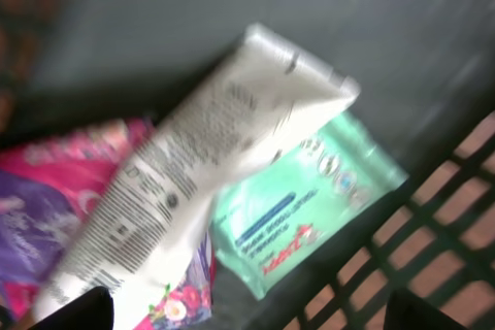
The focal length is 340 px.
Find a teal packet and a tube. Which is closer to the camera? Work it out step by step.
Teal packet: pixel (281, 211), depth ≈ 20.9 cm
Tube: pixel (272, 94), depth ≈ 17.2 cm
Depths: 17.2 < 20.9
Answer: tube
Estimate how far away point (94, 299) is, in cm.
8.7
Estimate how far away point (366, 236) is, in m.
0.23
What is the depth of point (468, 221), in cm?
17.0
